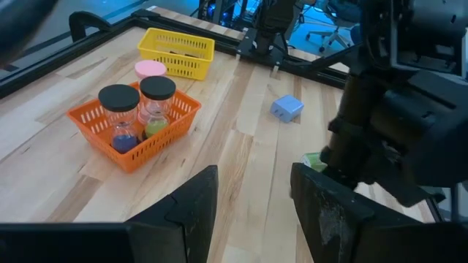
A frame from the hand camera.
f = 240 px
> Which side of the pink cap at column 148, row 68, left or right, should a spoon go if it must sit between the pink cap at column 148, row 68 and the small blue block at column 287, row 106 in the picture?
right
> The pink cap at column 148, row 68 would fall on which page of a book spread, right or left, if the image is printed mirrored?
right
